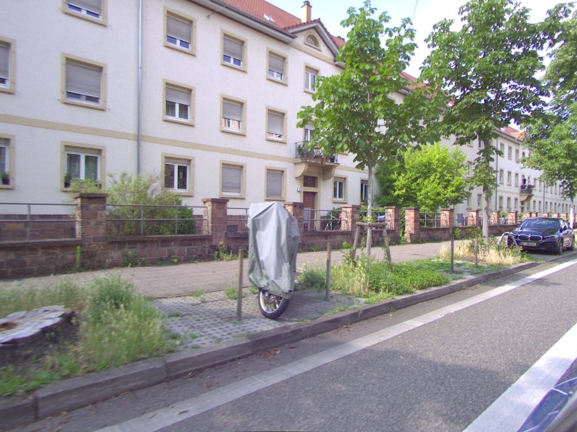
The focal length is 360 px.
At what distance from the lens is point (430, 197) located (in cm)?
2202

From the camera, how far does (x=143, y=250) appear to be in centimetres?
816

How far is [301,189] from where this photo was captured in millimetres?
19898

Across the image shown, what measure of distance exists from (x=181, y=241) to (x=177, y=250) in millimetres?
256

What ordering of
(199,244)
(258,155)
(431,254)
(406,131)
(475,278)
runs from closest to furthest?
(406,131), (475,278), (199,244), (431,254), (258,155)

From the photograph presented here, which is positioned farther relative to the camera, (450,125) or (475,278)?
(450,125)

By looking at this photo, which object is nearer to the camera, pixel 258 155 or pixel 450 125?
pixel 450 125

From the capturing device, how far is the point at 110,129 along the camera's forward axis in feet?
43.2

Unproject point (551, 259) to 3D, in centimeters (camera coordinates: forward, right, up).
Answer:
(1263, 902, -143)

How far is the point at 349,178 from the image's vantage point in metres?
22.8

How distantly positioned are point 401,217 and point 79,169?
12.8 metres

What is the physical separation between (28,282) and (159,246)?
2.78 meters

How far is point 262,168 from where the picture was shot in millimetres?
18115

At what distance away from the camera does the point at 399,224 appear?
15456 mm

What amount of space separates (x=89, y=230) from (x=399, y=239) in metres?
11.9

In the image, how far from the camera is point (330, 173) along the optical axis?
20758 mm

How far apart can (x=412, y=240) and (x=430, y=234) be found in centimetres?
125

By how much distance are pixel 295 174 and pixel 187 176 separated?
6376 mm

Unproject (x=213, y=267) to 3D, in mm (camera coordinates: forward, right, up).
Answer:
(8245, -1744, -1142)

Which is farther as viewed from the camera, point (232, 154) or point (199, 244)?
point (232, 154)

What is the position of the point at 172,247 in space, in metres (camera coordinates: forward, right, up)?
(8.65, -2.84, -0.74)

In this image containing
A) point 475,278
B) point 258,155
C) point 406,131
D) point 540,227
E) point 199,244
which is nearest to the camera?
point 406,131

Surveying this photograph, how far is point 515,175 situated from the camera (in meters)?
44.1
